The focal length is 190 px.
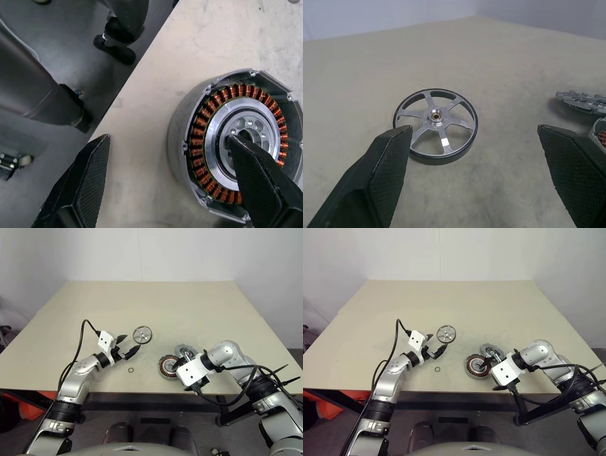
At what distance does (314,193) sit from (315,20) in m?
0.51

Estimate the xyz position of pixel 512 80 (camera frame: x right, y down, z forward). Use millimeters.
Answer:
(90, -54, 289)

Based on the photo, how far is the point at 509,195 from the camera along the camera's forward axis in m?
0.14

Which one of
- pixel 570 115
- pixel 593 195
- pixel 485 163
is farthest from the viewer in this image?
pixel 570 115

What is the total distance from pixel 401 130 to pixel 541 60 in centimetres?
35.0

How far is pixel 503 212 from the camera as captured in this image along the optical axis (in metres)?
0.13

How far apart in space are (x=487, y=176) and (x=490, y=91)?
5.39 inches

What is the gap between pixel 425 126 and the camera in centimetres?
16.8

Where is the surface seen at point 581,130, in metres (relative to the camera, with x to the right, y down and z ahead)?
(0.138, 0.015, 0.201)

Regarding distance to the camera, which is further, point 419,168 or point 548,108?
point 548,108

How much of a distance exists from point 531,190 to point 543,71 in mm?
239

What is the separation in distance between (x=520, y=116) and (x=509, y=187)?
96 millimetres

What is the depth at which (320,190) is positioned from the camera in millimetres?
142

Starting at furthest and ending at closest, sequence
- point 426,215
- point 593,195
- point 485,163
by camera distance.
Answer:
point 485,163
point 426,215
point 593,195

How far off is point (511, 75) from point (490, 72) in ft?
0.11

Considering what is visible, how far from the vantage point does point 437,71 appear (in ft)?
1.01

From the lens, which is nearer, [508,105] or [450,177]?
[450,177]

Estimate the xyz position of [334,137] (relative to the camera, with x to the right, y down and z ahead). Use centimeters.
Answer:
(-12.3, 2.2, 18.8)

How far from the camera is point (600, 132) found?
0.17m

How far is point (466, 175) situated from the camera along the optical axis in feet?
0.51

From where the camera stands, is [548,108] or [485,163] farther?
[548,108]

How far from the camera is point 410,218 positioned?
0.425ft

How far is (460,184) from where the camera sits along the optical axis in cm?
15.1
